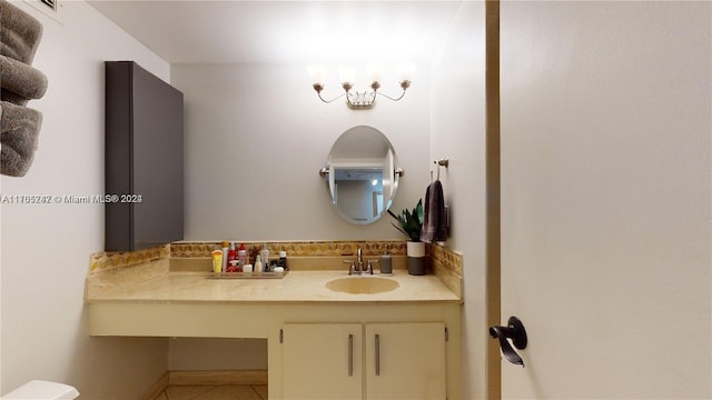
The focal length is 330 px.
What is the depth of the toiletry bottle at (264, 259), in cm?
208.2
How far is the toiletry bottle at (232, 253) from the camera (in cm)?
210.5
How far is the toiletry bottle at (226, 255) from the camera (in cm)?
209.4
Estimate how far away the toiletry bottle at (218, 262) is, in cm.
205.5
